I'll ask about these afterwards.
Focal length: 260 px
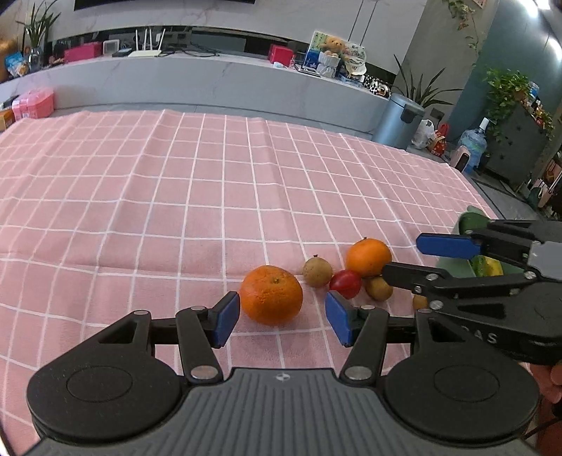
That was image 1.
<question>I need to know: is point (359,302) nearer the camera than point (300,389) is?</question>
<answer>nope</answer>
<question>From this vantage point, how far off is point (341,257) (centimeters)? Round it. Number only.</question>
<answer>27</answer>
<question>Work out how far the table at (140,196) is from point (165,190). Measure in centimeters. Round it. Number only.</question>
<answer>3</answer>
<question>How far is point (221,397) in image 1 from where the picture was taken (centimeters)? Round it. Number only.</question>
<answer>5</answer>
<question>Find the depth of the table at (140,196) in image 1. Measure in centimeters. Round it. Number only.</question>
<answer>26</answer>
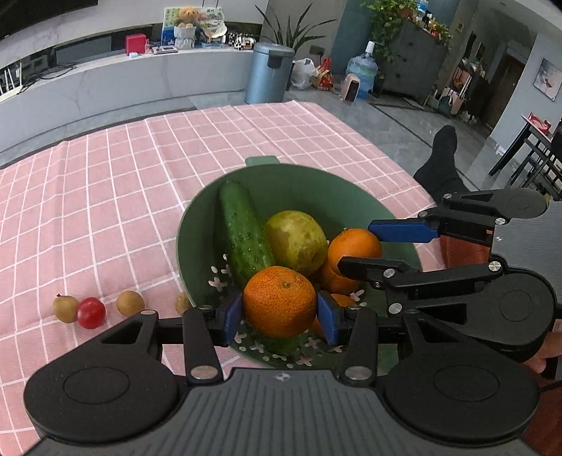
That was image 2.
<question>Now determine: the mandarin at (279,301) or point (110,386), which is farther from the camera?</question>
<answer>mandarin at (279,301)</answer>
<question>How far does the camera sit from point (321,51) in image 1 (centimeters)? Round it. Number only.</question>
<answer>141</answer>
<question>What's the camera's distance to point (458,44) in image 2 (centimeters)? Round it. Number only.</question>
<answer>244</answer>
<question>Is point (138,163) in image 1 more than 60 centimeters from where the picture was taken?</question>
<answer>nope</answer>
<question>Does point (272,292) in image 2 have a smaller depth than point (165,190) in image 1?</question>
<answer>yep</answer>
